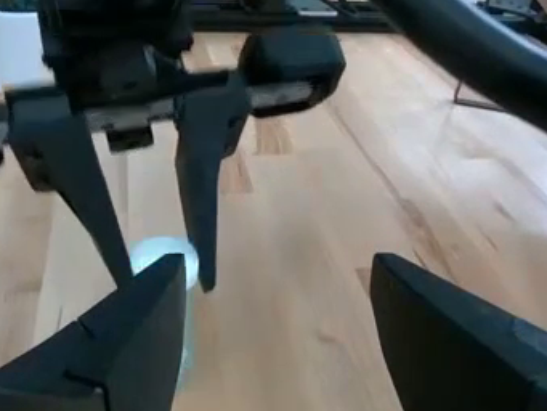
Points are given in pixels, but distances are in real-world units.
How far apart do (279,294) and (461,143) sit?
252 millimetres

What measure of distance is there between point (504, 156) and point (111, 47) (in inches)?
14.49

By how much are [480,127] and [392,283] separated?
0.443 meters

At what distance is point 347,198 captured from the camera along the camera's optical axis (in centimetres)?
38.5

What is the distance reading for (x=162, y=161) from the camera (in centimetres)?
39.6

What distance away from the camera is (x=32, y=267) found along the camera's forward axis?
0.969 ft

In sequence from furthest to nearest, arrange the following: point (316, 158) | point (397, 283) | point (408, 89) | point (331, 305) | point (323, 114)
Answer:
point (408, 89) > point (323, 114) > point (316, 158) > point (331, 305) > point (397, 283)

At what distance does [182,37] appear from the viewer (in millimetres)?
198

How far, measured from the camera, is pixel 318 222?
1.178 feet

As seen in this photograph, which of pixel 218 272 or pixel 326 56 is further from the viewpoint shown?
pixel 218 272

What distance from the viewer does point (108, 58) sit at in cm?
19.5

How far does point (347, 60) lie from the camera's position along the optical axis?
1.980ft

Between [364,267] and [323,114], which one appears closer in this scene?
[364,267]

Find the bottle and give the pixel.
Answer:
[156,246]

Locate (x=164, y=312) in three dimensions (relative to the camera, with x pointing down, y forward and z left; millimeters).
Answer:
(17, 82, 17)

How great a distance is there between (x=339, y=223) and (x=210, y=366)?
0.461ft

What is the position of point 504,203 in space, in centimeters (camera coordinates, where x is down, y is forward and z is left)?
(-0.2, 39.9, -17.1)

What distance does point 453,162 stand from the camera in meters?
0.440
